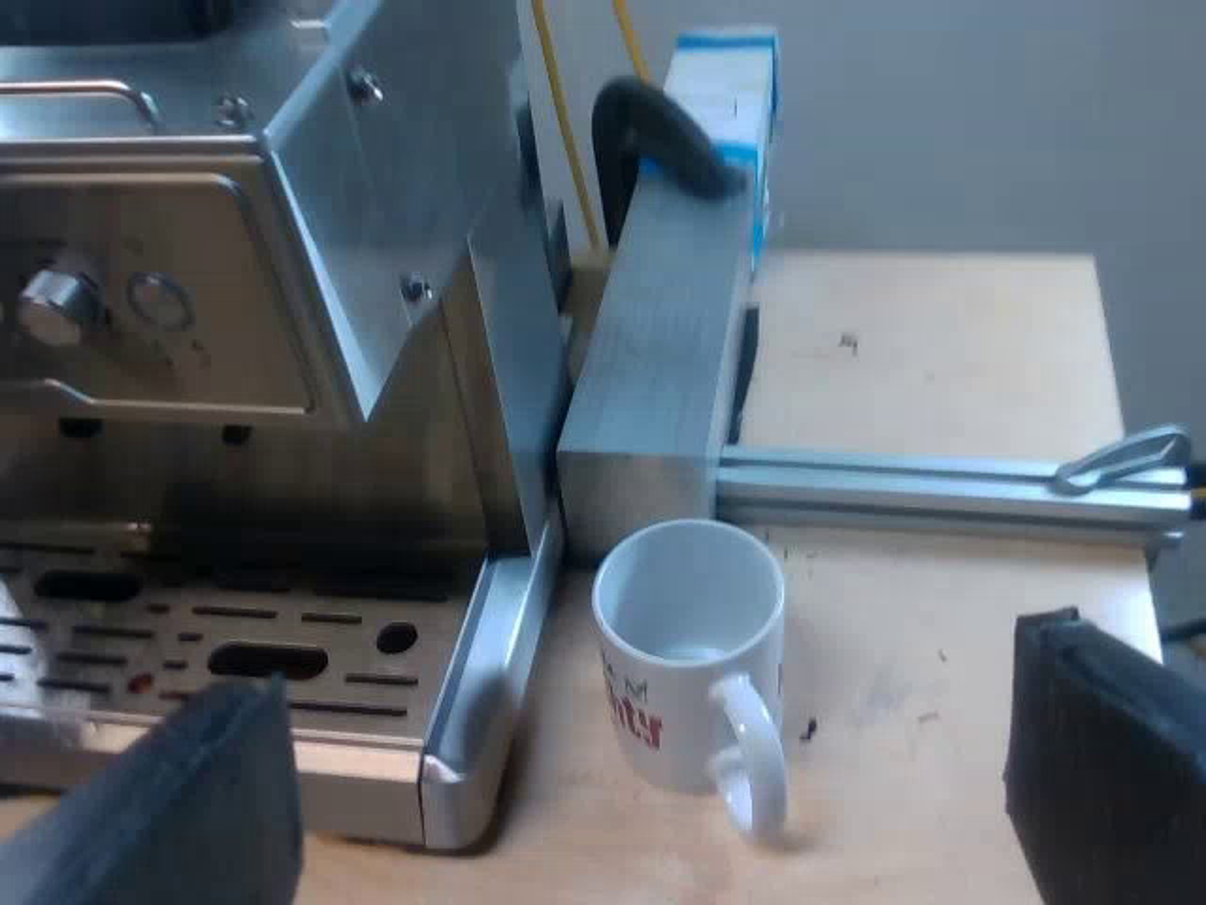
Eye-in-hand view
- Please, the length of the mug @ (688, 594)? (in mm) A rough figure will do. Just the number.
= 120
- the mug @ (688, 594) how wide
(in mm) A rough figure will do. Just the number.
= 75
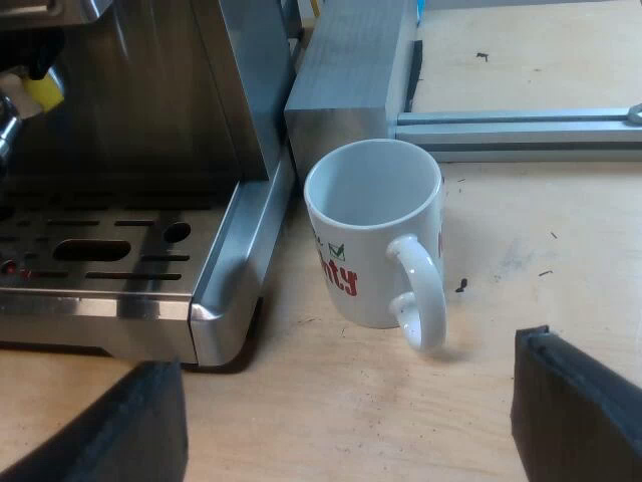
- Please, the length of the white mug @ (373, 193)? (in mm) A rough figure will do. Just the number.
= 121
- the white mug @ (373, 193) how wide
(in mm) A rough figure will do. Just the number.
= 76
